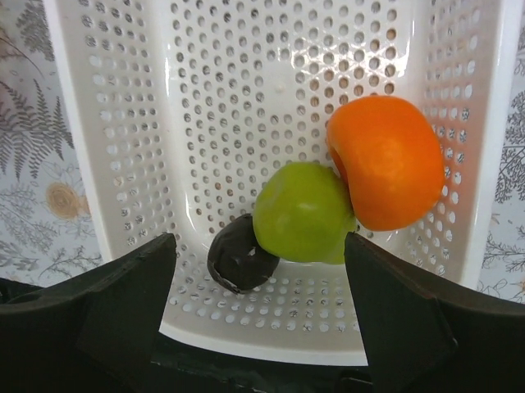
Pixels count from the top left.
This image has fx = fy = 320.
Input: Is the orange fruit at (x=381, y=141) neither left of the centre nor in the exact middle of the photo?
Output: Yes
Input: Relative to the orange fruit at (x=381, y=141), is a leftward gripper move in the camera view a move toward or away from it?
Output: Away from
